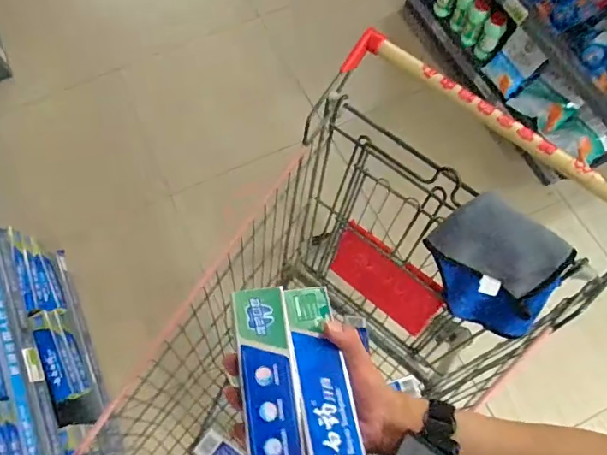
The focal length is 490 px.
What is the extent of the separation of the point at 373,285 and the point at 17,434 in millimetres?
765

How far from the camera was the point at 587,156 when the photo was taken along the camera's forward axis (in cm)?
145.3

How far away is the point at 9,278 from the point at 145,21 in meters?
1.176

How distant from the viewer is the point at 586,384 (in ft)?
4.345

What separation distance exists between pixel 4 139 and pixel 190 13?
822 mm

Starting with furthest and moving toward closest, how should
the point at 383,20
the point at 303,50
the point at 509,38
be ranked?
the point at 303,50 → the point at 383,20 → the point at 509,38

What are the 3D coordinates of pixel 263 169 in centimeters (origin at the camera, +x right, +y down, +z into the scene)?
(-12.5, -17.9, 151.3)

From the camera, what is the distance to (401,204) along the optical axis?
774mm

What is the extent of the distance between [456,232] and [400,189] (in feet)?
0.359

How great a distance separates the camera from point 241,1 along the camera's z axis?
1.877 meters

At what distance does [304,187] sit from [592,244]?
1.132 m

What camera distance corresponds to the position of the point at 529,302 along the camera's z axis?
695 millimetres

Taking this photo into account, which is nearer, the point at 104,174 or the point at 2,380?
the point at 2,380

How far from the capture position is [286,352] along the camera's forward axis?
0.413 metres

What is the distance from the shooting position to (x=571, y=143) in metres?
1.445

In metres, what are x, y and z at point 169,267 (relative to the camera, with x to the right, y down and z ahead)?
(-0.428, 0.128, 1.564)

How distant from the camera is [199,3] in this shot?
1900mm

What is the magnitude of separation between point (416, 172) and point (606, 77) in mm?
855

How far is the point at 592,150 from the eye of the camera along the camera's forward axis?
1.427 m

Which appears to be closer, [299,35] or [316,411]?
[316,411]

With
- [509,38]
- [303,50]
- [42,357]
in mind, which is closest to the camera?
[42,357]

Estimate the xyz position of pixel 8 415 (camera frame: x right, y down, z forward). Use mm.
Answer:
(-586, 374, 970)
